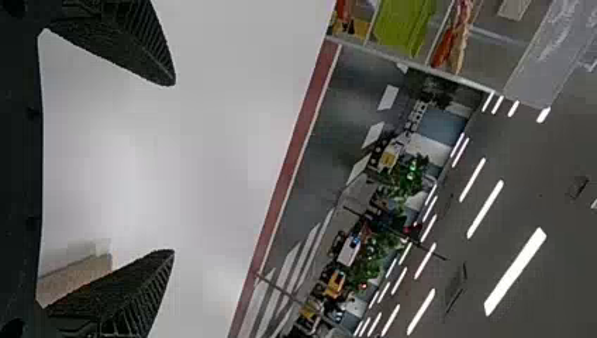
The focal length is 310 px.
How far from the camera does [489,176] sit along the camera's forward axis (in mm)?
6347

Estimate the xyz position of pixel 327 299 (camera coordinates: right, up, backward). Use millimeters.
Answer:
(777, -3579, -8267)

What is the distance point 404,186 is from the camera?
845.4 cm

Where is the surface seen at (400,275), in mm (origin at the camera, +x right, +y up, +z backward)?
(2764, -2924, -8248)

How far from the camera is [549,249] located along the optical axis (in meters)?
3.197

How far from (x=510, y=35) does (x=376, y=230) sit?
23.959 feet

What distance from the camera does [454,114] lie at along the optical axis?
10334mm

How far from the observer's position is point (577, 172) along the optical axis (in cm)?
338.2

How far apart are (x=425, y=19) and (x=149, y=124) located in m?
1.335

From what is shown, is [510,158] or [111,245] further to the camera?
[510,158]

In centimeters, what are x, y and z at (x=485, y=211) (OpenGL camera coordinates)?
(341.5, -81.1, -555.1)

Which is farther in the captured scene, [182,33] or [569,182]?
[569,182]

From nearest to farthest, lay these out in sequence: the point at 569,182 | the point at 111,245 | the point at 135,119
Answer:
1. the point at 135,119
2. the point at 111,245
3. the point at 569,182

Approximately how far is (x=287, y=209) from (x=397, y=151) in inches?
221.58

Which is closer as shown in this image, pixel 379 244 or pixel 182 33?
pixel 182 33

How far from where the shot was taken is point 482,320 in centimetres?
382.5

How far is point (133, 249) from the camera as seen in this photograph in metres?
0.346

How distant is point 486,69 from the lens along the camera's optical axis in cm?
172.6

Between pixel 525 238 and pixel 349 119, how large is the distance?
107.85 inches

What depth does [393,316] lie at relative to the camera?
23.854 feet

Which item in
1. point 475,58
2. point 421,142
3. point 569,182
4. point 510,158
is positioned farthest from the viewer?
point 421,142

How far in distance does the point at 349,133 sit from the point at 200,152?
15.204 feet

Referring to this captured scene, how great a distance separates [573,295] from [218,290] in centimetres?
332.0
